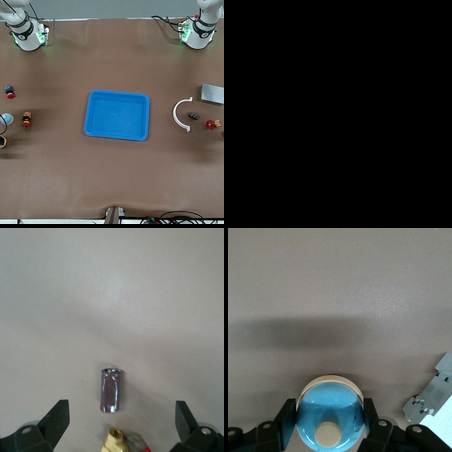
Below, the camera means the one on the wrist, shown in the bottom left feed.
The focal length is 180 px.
Let me know whether the capacitor at pixel <110, 391> exceeds 6 cm in width. Write 1 for yes and 0 for no. 0
Give me a length estimate for the capacitor at pixel <110, 391>. 6.6 cm
the depth at the capacitor at pixel <110, 391>? 26.6 cm
